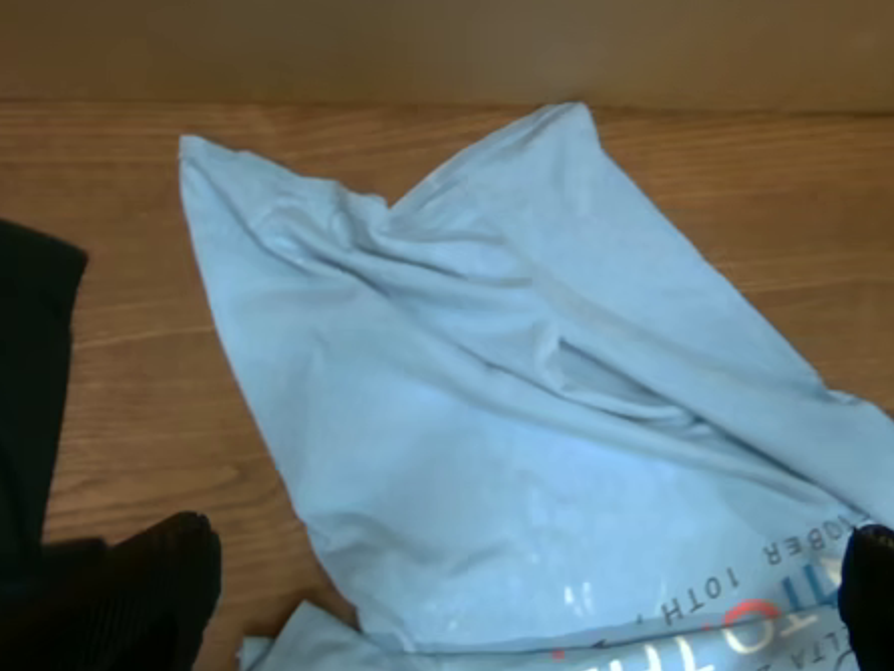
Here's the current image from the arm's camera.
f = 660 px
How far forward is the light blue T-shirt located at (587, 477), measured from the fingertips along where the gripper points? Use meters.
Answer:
0.290 meters
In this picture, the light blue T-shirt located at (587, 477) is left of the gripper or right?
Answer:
right
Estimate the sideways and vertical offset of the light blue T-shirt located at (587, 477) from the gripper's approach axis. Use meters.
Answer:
right: 0.036 meters, down: 0.227 meters
